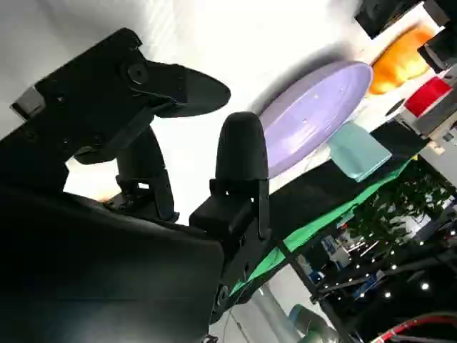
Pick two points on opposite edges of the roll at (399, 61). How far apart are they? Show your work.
True span ≈ 5.3 cm
Edge pixels: (388, 46), (413, 78)
Span in pixels = √((413 - 388)² + (78 - 46)²) = 41 px
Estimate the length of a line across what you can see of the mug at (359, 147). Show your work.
True span ≈ 8.2 cm
Edge pixels: (339, 168), (371, 136)
Span in pixels = √((371 - 339)² + (168 - 136)²) = 45 px
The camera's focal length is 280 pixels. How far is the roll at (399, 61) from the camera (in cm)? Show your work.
Depth = focal length × true span / span in pixels = 280 × 5.3 / 41 = 36.2 cm
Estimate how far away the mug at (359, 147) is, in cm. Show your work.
Depth = focal length × true span / span in pixels = 280 × 8.2 / 45 = 51.0 cm
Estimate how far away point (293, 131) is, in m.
0.374
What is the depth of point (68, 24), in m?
0.118
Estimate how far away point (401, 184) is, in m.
4.069
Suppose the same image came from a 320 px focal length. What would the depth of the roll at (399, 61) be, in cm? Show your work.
Depth = focal length × true span / span in pixels = 320 × 5.3 / 41 = 41.4 cm
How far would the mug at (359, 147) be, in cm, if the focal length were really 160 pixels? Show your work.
Depth = focal length × true span / span in pixels = 160 × 8.2 / 45 = 29.2 cm
